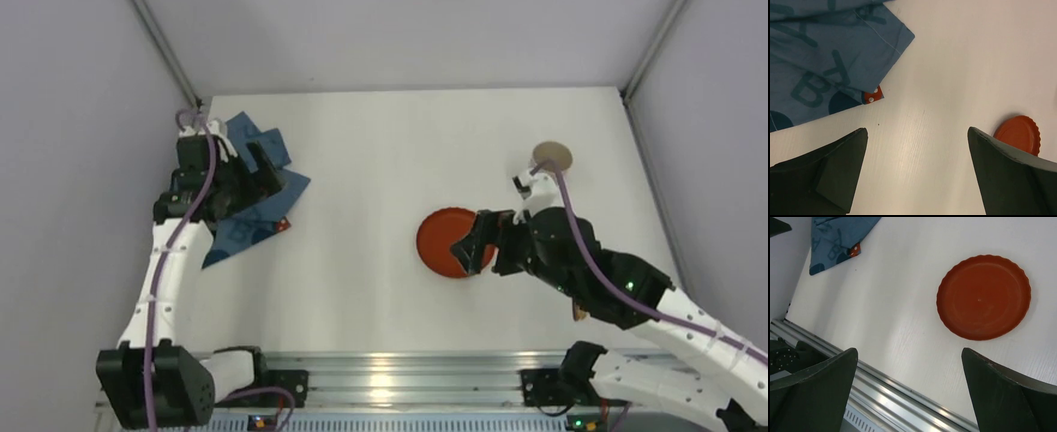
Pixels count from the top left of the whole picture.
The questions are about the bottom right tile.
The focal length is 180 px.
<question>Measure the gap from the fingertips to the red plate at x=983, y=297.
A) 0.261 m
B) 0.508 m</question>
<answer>A) 0.261 m</answer>
